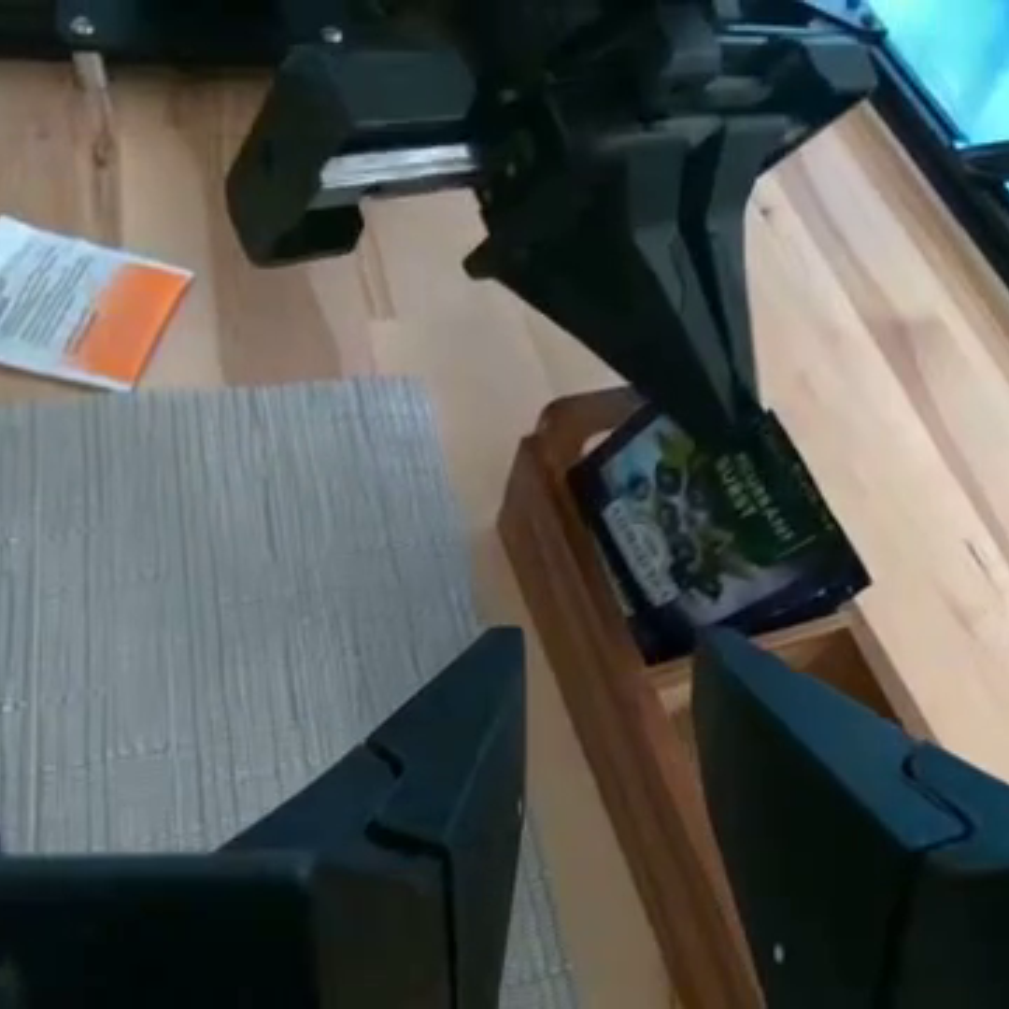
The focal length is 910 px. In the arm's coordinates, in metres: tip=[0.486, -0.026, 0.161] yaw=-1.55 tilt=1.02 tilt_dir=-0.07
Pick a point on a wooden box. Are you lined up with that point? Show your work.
Wooden box: at (592, 632)
Where the gripper would land if lowered straight down: (493, 956)
Error right in the picture ≈ 0.021 m
Error up in the picture ≈ 0.074 m
Picture right, in the arm's axes = (cos(yaw), sin(yaw)) = (cos(-1.55), sin(-1.55)) = (0.021, -1.000)
Picture up, in the arm's axes = (-sin(yaw), cos(yaw)) = (1.000, 0.021)
Move = error right × picture right + error up × picture up = 0.021 × (0.021, -1.000) + 0.074 × (1.000, 0.021) = (0.074, -0.019) m
New position = tip + move = (0.486, -0.026) + (0.074, -0.019) = (0.560, -0.045) m
Length of the move = √(0.074² + (-0.019)²) = 0.076 m
Lined up (within 0.02 m)? 0.076 ≥ 0.02, so no
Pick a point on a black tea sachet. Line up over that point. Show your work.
Black tea sachet: at (724, 528)
Where the gripper would land if lowered straight down: (493, 956)
Error right in the picture ≈ 0.056 m
Error up in the picture ≈ 0.102 m
Picture right, in the arm's axes = (cos(yaw), sin(yaw)) = (cos(-1.55), sin(-1.55)) = (0.021, -1.000)
Picture up, in the arm's axes = (-sin(yaw), cos(yaw)) = (1.000, 0.021)
Move = error right × picture right + error up × picture up = 0.056 × (0.021, -1.000) + 0.102 × (1.000, 0.021) = (0.103, -0.054) m
New position = tip + move = (0.486, -0.026) + (0.103, -0.054) = (0.589, -0.080) m
Length of the move = √(0.103² + (-0.054)²) = 0.116 m
Already lined up (within 0.02 m)? 0.116 ≥ 0.02, so no
